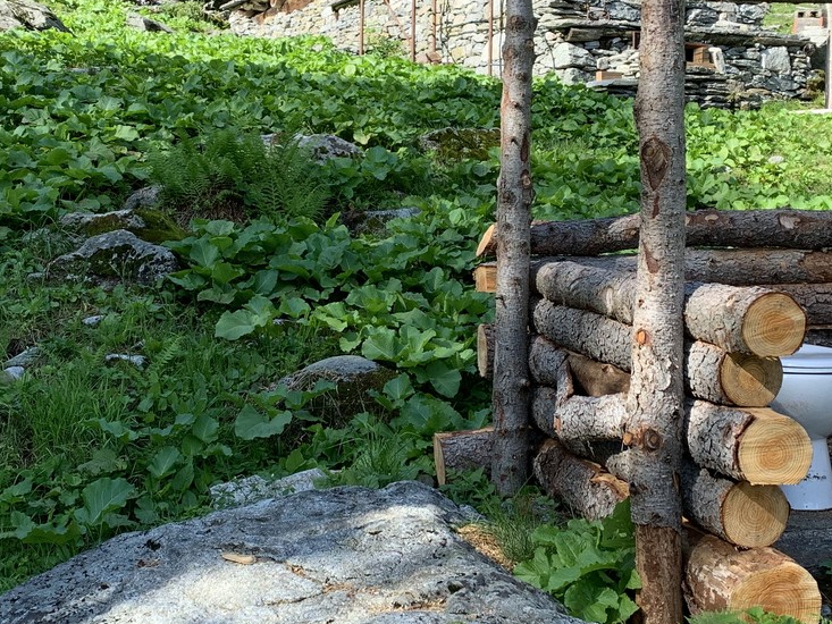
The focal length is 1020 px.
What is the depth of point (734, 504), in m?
3.262
